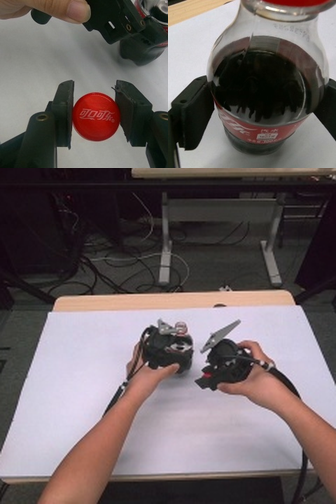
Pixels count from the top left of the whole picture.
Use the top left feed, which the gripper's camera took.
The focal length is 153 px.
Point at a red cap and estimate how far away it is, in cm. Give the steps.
Location: (96, 116)
Endpoints: (96, 92), (96, 140)
Apparent size = 140 - 92 = 48 px
Actual size: about 2.5 cm
Depth = focal length * actual size / apparent size = 153 * 2.5 / 48 = 8.0 cm
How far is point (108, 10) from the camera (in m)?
0.114
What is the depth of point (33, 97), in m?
0.222
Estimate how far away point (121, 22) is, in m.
0.115
